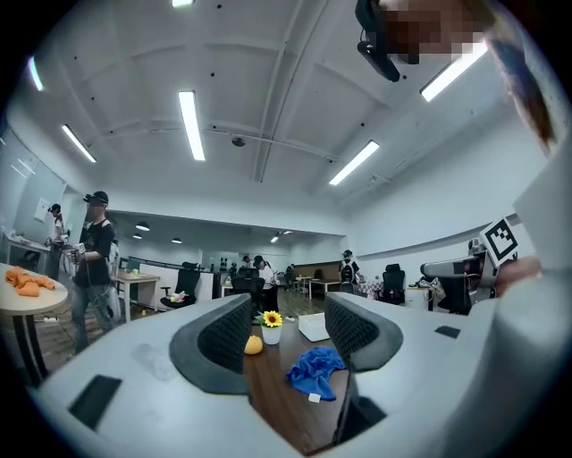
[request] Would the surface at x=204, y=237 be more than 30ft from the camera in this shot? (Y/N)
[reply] N.
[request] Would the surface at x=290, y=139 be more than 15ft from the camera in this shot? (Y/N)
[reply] N.
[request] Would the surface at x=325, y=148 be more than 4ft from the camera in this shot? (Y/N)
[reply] Y.
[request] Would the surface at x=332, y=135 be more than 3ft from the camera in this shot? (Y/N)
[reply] Y.
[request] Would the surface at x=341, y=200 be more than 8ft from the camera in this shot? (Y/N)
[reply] Y.
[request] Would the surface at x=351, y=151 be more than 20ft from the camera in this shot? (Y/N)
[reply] N.
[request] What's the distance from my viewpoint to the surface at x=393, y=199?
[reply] Approximately 9ft.
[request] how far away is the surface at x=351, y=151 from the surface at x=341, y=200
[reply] Approximately 6ft.
